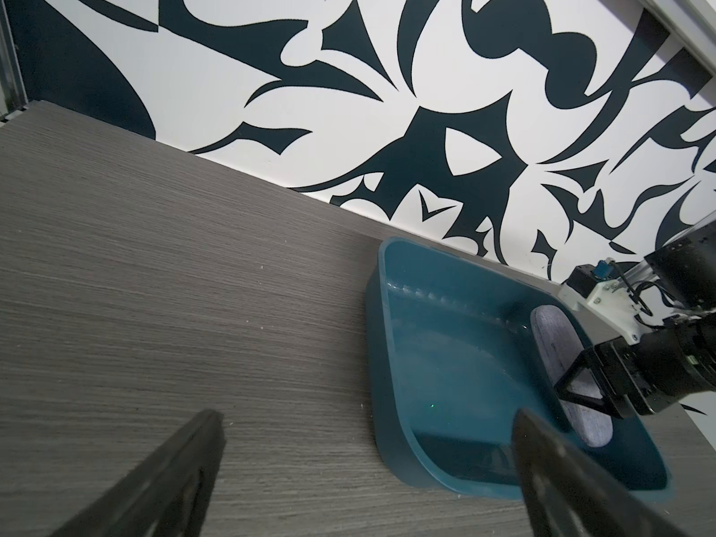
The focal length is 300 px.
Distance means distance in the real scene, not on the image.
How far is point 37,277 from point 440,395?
0.380m

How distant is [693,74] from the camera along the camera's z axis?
43.5cm

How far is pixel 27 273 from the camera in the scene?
0.781 feet

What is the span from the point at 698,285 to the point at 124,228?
521 mm

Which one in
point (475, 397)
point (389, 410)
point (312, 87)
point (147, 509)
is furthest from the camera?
point (312, 87)

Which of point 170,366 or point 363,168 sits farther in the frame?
point 363,168

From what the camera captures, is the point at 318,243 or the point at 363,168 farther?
the point at 363,168

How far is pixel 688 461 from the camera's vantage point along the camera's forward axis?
0.505 m

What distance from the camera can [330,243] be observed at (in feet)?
1.419

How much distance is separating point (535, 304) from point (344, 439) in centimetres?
36.6

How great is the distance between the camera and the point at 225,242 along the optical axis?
347mm

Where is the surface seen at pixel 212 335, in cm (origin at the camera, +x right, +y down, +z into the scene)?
(-13.1, 5.6, 27.2)

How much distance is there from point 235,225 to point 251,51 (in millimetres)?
201

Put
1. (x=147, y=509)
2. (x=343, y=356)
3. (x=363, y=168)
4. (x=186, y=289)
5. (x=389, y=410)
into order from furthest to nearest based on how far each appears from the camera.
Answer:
(x=363, y=168) → (x=343, y=356) → (x=186, y=289) → (x=389, y=410) → (x=147, y=509)

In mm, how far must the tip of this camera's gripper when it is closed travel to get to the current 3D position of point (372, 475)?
201

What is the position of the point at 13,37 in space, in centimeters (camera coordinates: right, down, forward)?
(-38.4, -24.1, 32.8)

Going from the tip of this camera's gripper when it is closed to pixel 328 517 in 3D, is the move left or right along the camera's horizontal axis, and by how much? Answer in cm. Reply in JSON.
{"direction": "left", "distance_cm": 2.3}

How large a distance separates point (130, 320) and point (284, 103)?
30.7cm

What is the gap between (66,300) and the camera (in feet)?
0.784

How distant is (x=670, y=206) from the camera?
61.3cm

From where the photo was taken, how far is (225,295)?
30.4 cm

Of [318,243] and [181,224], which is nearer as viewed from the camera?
[181,224]

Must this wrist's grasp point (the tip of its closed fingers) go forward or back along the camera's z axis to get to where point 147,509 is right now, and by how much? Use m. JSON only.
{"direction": "back", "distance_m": 0.027}

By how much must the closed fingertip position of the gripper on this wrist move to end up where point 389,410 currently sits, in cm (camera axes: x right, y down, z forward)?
(2.5, 5.8, 14.4)

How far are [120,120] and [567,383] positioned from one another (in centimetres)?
63.8

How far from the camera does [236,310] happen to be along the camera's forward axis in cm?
29.9

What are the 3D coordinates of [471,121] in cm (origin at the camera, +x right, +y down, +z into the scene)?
(17.2, -20.9, 44.9)
